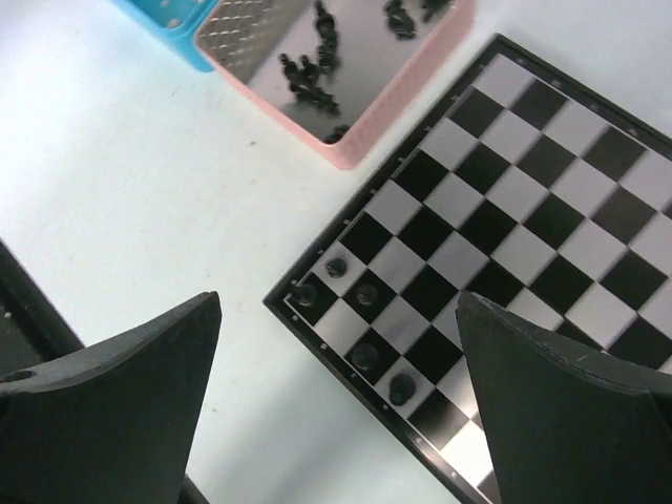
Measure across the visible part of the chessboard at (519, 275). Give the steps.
Real size ≈ 28.0 cm
Edges: (386, 426), (650, 128)
Apparent size = sqrt((650 - 386)^2 + (426 - 128)^2) = 398 px
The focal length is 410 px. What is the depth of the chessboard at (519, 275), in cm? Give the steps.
Depth = focal length * real size / apparent size = 410 * 28.0 / 398 = 28.8 cm
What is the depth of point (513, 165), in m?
0.30
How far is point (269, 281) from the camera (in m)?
0.35
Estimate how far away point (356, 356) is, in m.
0.30
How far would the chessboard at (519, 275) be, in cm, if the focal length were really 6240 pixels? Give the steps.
Depth = focal length * real size / apparent size = 6240 * 28.0 / 398 = 439.0 cm
